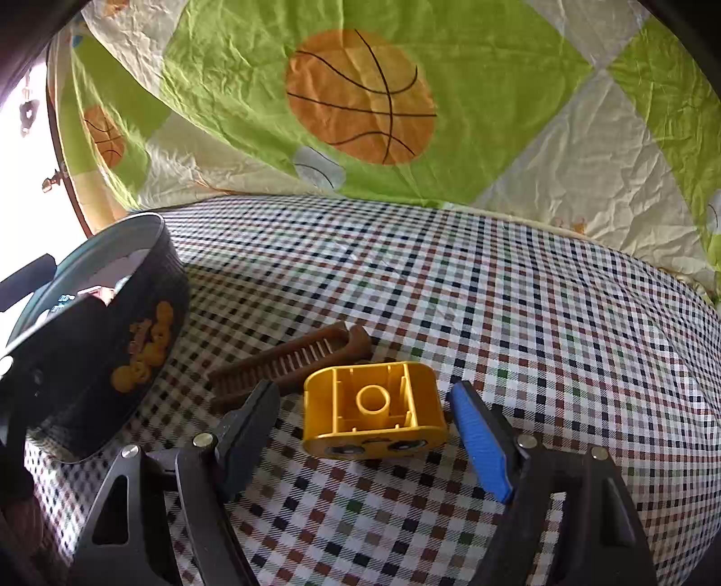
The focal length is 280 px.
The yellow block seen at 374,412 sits 4 in from the camera.
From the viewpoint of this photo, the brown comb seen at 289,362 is 6 in away.
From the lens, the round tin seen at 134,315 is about 5 in away.
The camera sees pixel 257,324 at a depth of 7 in.
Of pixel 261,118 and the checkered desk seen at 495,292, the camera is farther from pixel 261,118.
